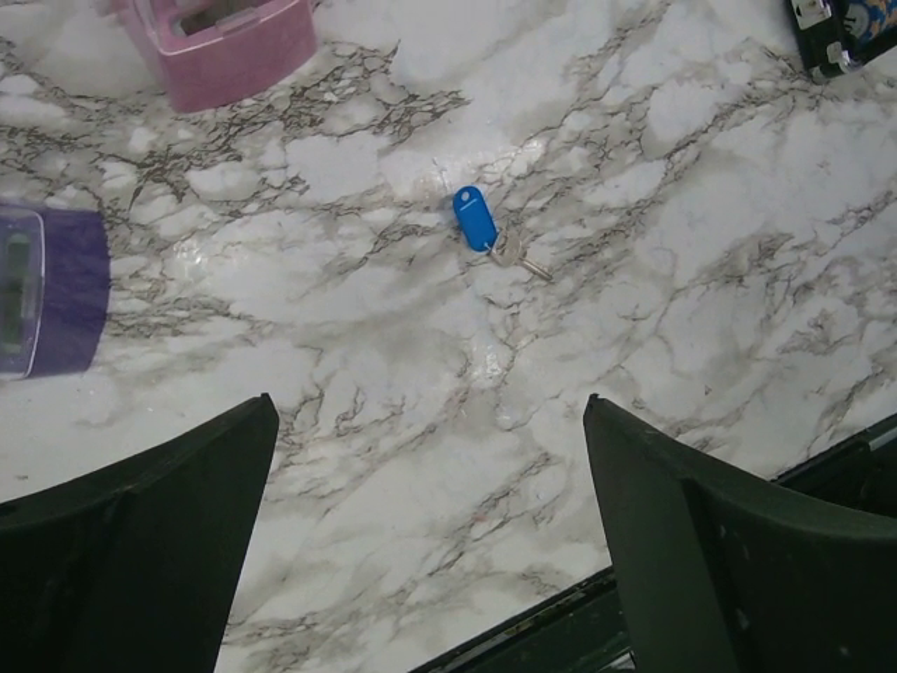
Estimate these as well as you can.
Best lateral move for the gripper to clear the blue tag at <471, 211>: left.
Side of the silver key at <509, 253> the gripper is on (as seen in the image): left
